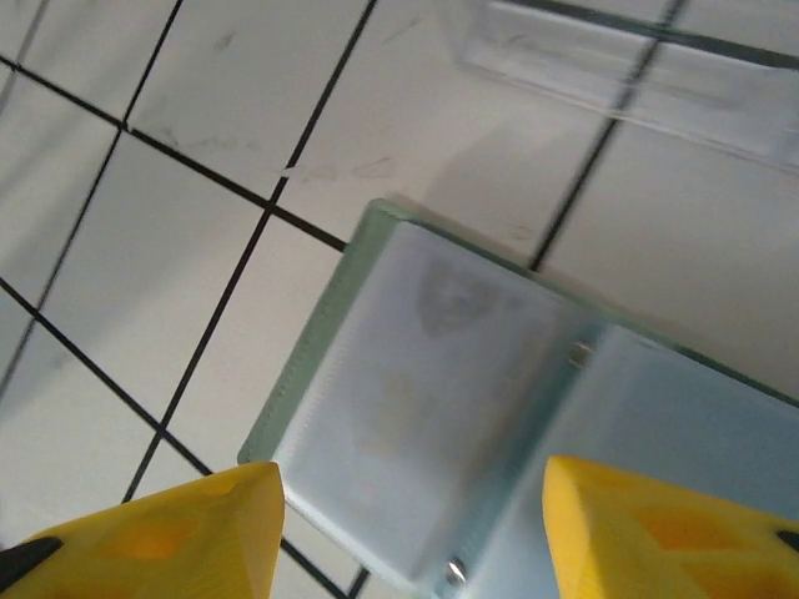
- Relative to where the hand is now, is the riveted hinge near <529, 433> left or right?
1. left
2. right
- 2
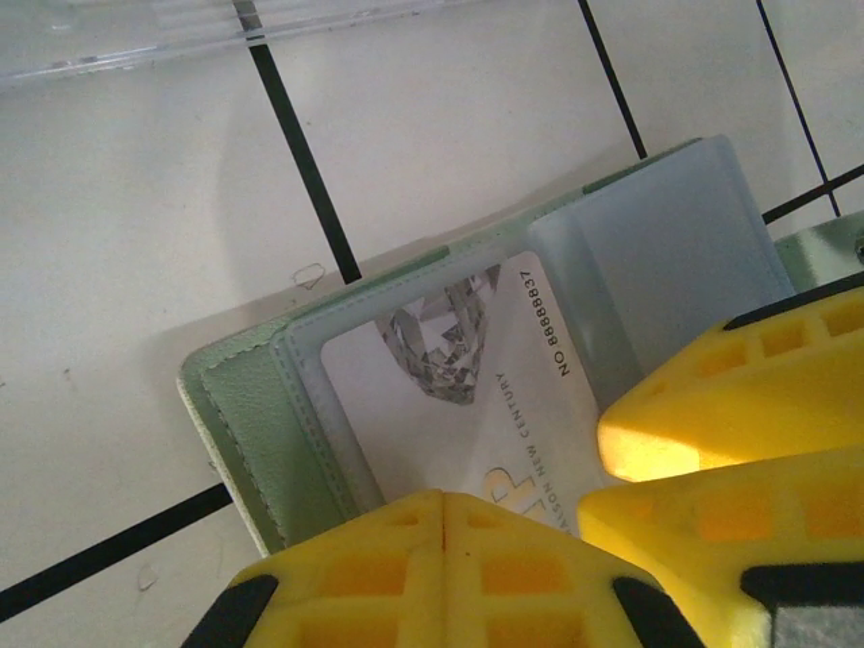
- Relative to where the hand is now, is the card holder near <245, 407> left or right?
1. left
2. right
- 1
